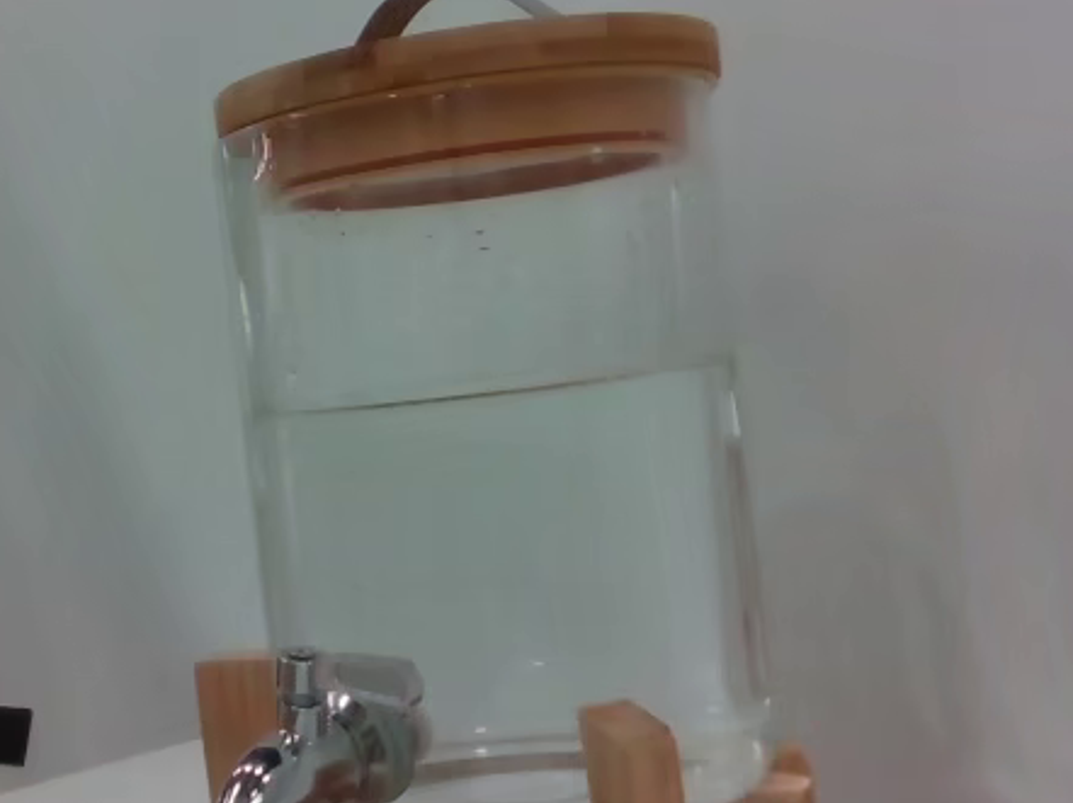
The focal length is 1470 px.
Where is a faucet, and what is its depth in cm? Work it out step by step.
Position in the image: (350, 741)
Edge pixels: (257, 743), (389, 799)
Span in pixels = √((389 - 257)² + (799 - 743)²) = 143 px
Actual span ≈ 4.0 cm
Depth = focal length · actual span / span in pixels = 1470 · 4.0 / 143 = 41.1 cm
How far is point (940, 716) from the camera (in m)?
0.52
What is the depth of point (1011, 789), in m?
0.51
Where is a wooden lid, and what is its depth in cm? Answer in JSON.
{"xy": [389, 61], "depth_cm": 39.2}
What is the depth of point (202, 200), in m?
0.87
